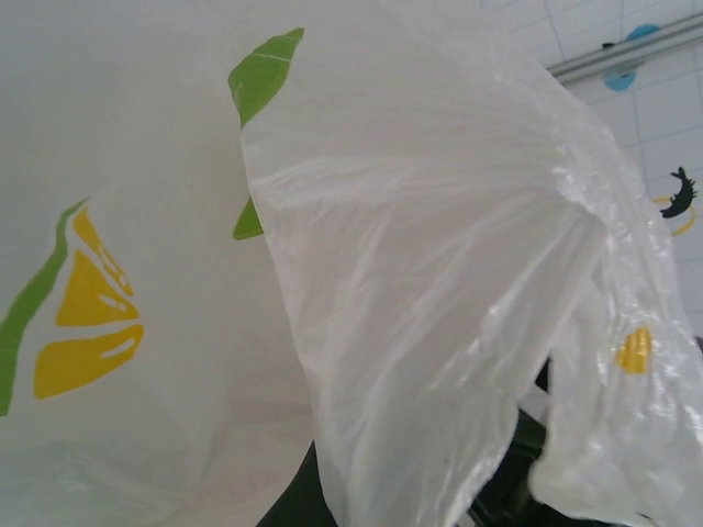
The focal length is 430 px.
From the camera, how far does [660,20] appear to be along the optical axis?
672 millimetres

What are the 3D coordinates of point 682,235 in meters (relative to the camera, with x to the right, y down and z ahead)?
(0.537, -0.049, 0.688)

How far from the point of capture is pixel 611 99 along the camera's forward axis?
2.459ft

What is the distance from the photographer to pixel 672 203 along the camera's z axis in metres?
0.697

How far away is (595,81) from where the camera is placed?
76.3 cm

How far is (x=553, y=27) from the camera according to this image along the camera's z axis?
2.194 ft

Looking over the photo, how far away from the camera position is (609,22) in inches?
26.18

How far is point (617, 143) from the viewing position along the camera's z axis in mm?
742

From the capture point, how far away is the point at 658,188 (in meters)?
0.708
